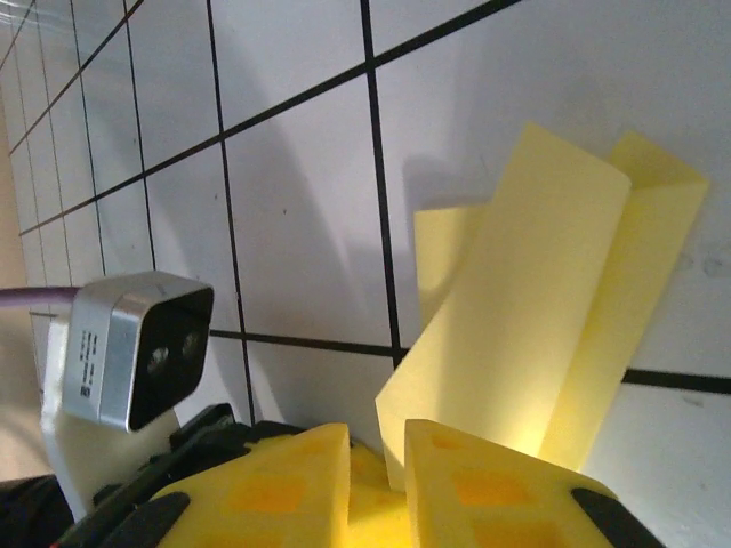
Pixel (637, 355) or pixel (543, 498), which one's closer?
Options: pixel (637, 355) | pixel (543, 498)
pixel (543, 498)
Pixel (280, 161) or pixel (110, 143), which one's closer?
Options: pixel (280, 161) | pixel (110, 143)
pixel (280, 161)
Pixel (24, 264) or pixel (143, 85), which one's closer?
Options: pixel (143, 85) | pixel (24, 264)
pixel (143, 85)
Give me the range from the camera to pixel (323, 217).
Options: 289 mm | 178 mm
178 mm
